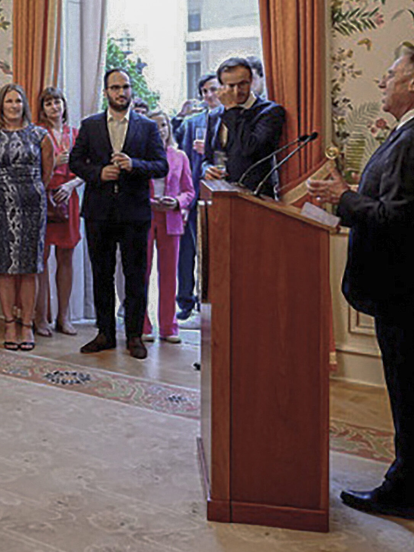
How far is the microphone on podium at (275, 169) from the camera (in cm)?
311.7
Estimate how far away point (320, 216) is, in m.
2.973
